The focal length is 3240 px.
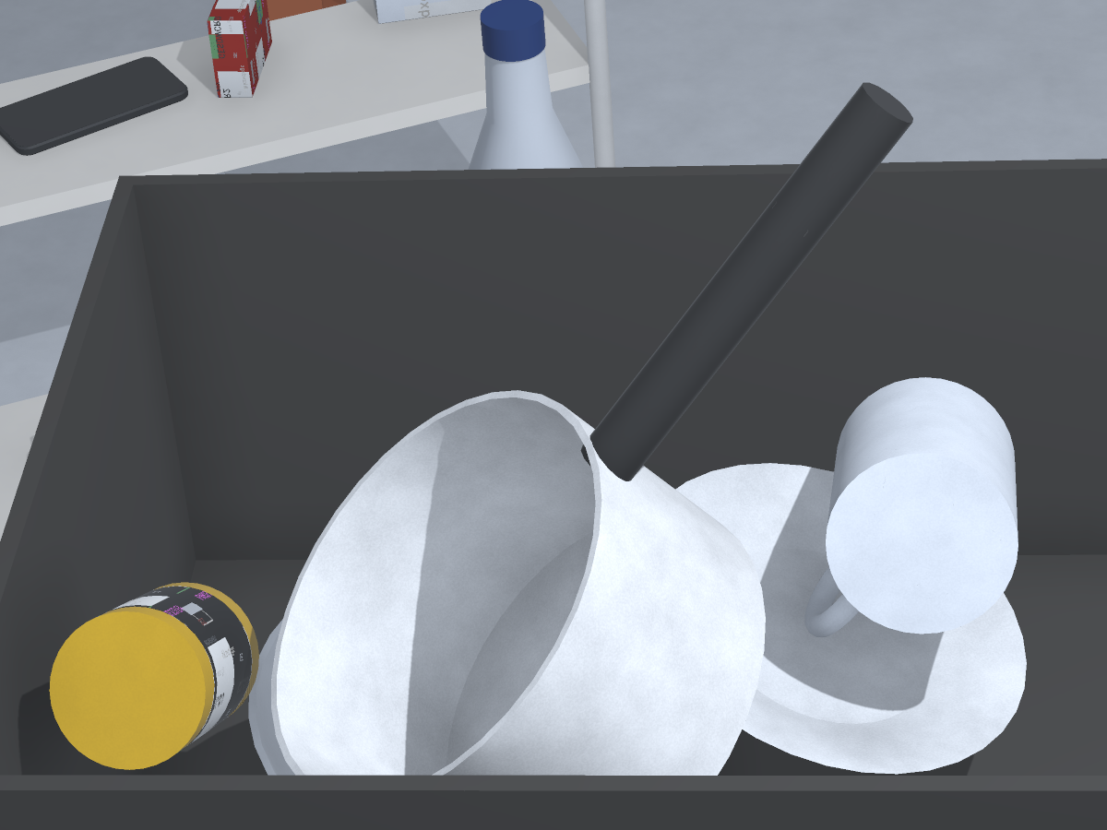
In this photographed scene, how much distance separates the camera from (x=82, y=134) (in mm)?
2571

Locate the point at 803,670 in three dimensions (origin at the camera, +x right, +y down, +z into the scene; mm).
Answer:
(106, 109, 1379)

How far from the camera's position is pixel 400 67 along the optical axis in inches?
103.50

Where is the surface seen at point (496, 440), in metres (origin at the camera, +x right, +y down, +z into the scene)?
(-0.022, 0.010, 1.261)

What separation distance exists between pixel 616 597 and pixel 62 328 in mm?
1857

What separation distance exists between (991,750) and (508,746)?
1.193 ft

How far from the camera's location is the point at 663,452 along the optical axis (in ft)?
4.99

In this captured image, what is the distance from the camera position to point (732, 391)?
1.50 meters

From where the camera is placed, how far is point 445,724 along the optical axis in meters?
1.30

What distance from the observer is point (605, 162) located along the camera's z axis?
2.66m

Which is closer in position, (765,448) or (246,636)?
(246,636)

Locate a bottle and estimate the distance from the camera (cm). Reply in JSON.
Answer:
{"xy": [153, 675], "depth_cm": 121.9}

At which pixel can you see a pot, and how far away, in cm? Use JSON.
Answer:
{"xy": [509, 551], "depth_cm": 130.7}

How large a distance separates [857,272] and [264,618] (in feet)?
1.08

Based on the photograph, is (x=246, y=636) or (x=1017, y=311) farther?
(x=1017, y=311)

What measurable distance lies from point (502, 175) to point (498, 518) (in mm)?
206

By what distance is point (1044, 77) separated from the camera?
10.443ft

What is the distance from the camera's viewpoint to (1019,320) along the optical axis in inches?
57.60

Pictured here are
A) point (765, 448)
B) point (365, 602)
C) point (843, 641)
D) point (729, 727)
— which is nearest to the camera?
point (729, 727)
